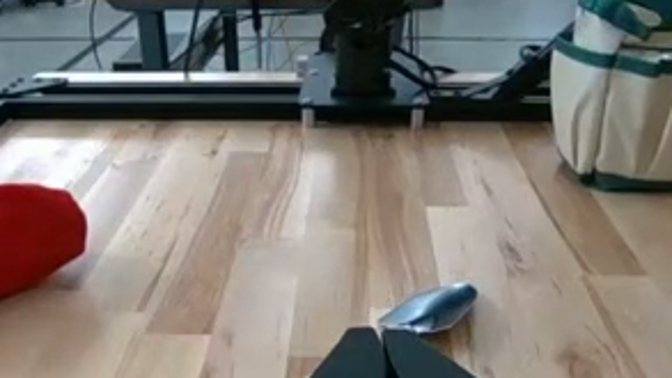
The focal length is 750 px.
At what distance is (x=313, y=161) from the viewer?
2.168 feet

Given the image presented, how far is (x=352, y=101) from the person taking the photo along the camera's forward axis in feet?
2.454

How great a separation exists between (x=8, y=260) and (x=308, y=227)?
0.205 m

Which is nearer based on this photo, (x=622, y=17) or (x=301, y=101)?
(x=622, y=17)

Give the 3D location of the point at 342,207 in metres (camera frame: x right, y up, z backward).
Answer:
(0.005, -0.015, -0.573)

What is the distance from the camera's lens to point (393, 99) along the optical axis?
74.7 cm

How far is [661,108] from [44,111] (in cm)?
58.4

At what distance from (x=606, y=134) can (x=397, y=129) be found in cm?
21.8

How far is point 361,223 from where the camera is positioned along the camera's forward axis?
54.7 cm

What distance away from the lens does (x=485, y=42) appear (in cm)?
280.1

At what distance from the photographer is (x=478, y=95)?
76.7 centimetres

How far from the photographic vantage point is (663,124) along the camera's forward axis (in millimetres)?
560

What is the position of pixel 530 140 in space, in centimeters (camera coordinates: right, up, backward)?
(18.3, 4.4, -70.9)

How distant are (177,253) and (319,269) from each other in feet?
0.328

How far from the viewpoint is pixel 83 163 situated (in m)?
0.653

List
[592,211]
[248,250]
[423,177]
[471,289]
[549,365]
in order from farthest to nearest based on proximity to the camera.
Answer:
[423,177]
[592,211]
[248,250]
[471,289]
[549,365]

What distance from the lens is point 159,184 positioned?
2.004 feet

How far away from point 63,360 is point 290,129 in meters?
0.396

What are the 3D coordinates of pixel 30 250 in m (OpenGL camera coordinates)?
(-0.184, -0.037, -0.439)

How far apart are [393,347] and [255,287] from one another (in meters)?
0.373

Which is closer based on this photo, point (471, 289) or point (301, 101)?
point (471, 289)

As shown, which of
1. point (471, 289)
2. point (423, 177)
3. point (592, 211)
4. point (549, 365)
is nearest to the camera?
point (549, 365)
